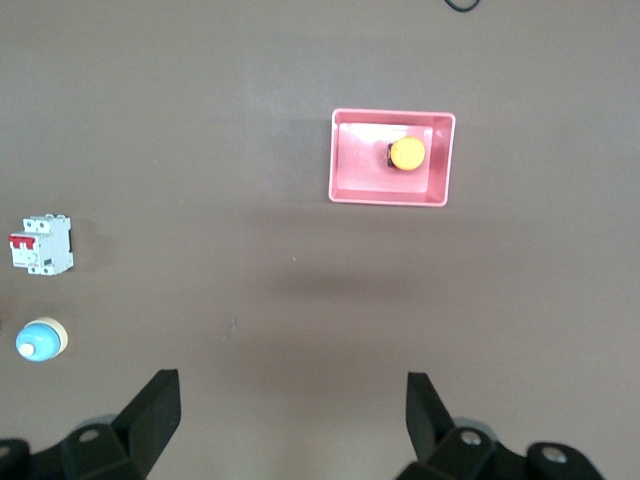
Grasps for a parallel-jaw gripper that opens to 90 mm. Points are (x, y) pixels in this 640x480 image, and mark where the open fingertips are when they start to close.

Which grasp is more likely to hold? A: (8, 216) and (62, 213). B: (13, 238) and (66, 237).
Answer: B

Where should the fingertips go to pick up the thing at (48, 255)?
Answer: [[34, 213], [43, 276]]

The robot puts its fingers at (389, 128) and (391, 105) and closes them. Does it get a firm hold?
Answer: Yes

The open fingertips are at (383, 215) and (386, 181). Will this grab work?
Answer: Yes

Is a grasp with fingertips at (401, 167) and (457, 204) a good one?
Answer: No

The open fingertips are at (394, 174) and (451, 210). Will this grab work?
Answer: No

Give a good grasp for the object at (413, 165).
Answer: [[403, 128], [404, 178]]

